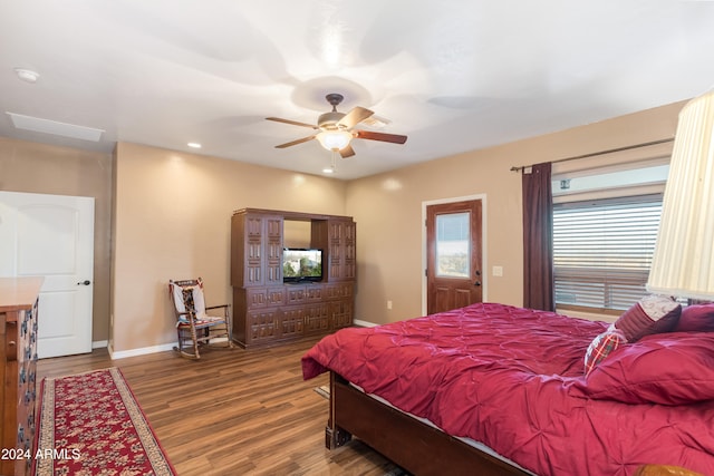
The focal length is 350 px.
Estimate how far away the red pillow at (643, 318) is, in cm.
176.9
